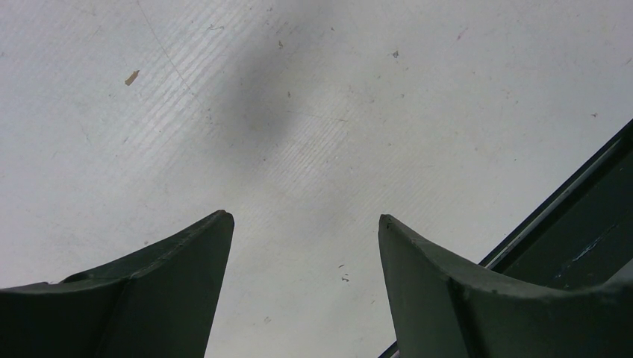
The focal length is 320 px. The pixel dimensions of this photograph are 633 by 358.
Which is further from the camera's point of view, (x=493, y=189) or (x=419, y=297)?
(x=493, y=189)

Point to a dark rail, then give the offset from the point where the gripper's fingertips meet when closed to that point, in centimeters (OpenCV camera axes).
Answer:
[575, 224], offset (28.7, 2.8, 19.6)

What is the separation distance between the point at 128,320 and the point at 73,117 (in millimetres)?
201

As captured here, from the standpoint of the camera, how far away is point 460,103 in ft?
0.878

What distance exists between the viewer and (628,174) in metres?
0.336

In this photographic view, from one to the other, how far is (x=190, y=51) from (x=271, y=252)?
16.9 centimetres

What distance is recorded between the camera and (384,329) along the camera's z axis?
1.124 feet

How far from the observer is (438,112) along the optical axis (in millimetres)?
266

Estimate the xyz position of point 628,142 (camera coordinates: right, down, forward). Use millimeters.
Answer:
(318, -41, 324)

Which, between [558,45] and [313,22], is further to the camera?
[558,45]

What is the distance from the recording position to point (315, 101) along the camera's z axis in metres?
0.242

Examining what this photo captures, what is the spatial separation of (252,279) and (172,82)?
6.82 inches

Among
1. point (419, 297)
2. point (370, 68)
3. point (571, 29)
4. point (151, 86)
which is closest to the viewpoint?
point (419, 297)

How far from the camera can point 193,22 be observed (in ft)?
0.680

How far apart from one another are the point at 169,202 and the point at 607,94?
396mm

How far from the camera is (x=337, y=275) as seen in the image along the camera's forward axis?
0.999 feet

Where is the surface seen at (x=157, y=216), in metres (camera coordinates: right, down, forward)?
(-0.121, 0.026, 0.248)

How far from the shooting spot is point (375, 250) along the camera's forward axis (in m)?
0.303
